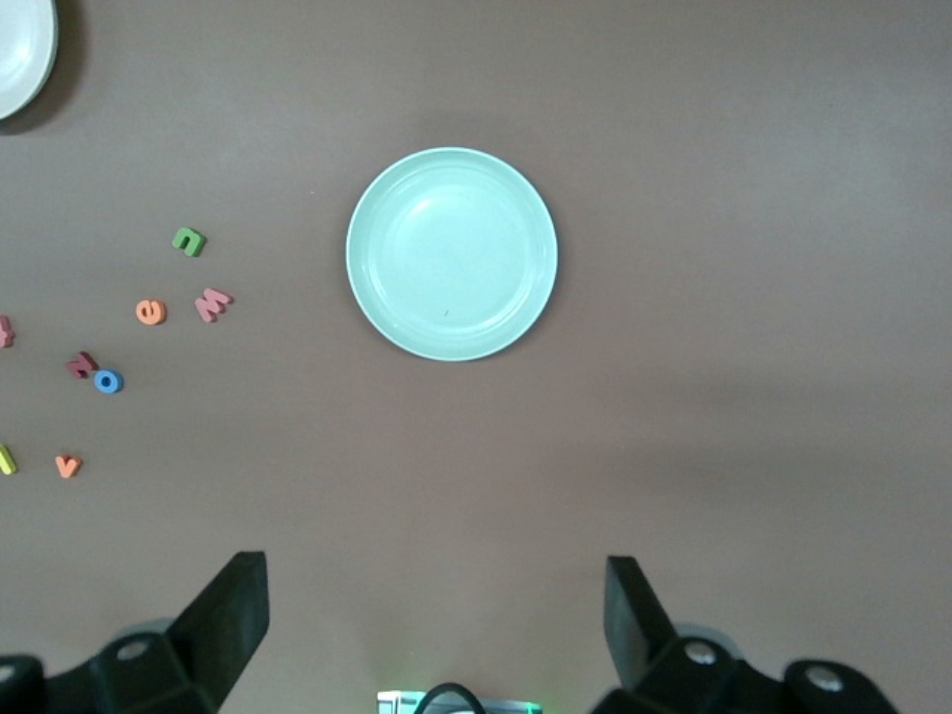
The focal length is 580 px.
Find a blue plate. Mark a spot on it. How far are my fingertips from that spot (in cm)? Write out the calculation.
Where the fingertips would meet: pixel (441, 568), depth ≈ 16.4 cm
Blue plate: pixel (451, 237), depth ≈ 55.7 cm
Forward = object depth - fingertip depth = 55.7 - 16.4 = 39.3 cm
Right of the fingertips ≈ -1.7 cm
Down from the fingertips ≈ -17.8 cm
Distance = √(forward² + right² + down²) = √(39.3² + (-1.7)² + (-17.8)²) = 43.2 cm
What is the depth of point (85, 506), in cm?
64.4
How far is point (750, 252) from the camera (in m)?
0.552
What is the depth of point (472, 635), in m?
0.655
